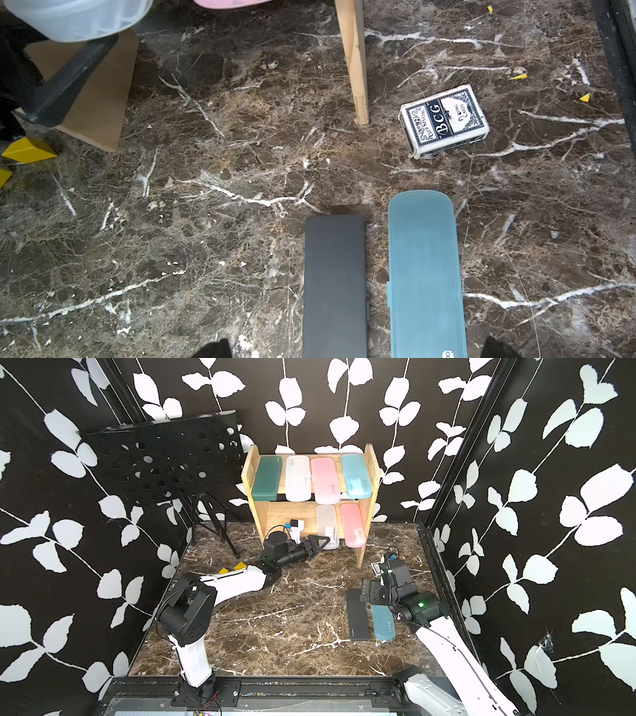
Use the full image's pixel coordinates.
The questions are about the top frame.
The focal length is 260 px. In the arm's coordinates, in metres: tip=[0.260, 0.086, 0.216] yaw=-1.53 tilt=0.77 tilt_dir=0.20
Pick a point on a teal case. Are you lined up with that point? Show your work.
Teal case: at (424, 306)
Where the gripper would land if lowered vertically: (382, 309)
Gap right in the picture ≈ 0.045 m
Gap up in the picture ≈ 0.005 m
Picture right, in the arm's axes = (cos(yaw), sin(yaw)) = (cos(-1.53), sin(-1.53)) = (0.041, -0.999)
Picture up, in the arm's axes = (-sin(yaw), cos(yaw)) = (0.999, 0.041)
Move = gap right × picture right + gap up × picture up = 0.045 × (0.041, -0.999) + 0.005 × (0.999, 0.041) = (0.007, -0.045) m
Target = tip + move = (0.260, 0.086) + (0.007, -0.045) = (0.267, 0.041) m
Length of the move = √(0.007² + (-0.045)²) = 0.046 m
Lined up (within 0.02 m)? 0.046 ≥ 0.02, so no
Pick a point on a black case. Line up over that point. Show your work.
Black case: at (334, 319)
Where the gripper would land if lowered vertically: (382, 309)
Gap right in the picture ≈ -0.049 m
Gap up in the picture ≈ -0.008 m
Picture right, in the arm's axes = (cos(yaw), sin(yaw)) = (cos(-1.53), sin(-1.53)) = (0.041, -0.999)
Picture up, in the arm's axes = (-sin(yaw), cos(yaw)) = (0.999, 0.041)
Move = gap right × picture right + gap up × picture up = -0.049 × (0.041, -0.999) + (-0.008) × (0.999, 0.041) = (-0.010, 0.049) m
Target = tip + move = (0.260, 0.086) + (-0.010, 0.049) = (0.250, 0.135) m
Length of the move = √((-0.010)² + 0.049²) = 0.050 m
Lined up before moving (within 0.02 m)? 0.050 ≥ 0.02, so no
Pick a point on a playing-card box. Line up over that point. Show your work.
Playing-card box: at (445, 121)
Where the gripper would land if lowered vertically: (382, 309)
Gap right in the picture ≈ 0.082 m
Gap up in the picture ≈ 0.204 m
Picture right, in the arm's axes = (cos(yaw), sin(yaw)) = (cos(-1.53), sin(-1.53)) = (0.041, -0.999)
Picture up, in the arm's axes = (-sin(yaw), cos(yaw)) = (0.999, 0.041)
Move = gap right × picture right + gap up × picture up = 0.082 × (0.041, -0.999) + 0.204 × (0.999, 0.041) = (0.207, -0.074) m
Target = tip + move = (0.260, 0.086) + (0.207, -0.074) = (0.467, 0.012) m
Length of the move = √(0.207² + (-0.074)²) = 0.220 m
Lined up before moving (within 0.02 m)? 0.220 ≥ 0.02, so no
